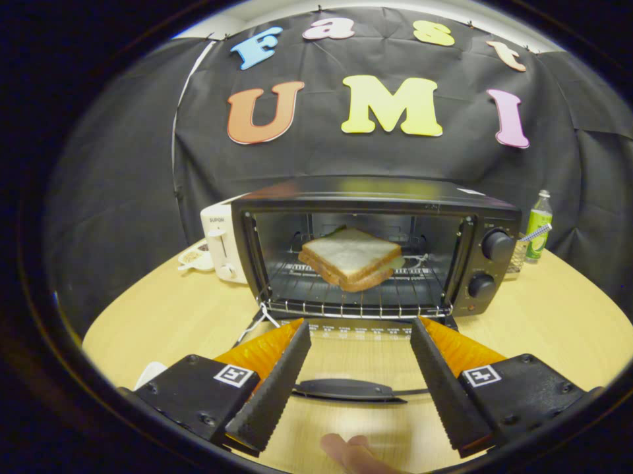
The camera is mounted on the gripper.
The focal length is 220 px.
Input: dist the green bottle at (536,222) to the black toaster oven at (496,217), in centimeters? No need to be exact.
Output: about 34 cm
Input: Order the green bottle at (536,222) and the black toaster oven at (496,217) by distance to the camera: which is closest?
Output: the black toaster oven
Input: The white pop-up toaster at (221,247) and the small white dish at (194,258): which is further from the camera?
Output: the small white dish
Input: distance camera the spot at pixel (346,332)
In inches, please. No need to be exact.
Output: about 10 in
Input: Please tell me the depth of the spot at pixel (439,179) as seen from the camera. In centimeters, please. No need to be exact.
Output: about 60 cm
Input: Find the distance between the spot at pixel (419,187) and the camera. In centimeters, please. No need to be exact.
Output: about 27 cm
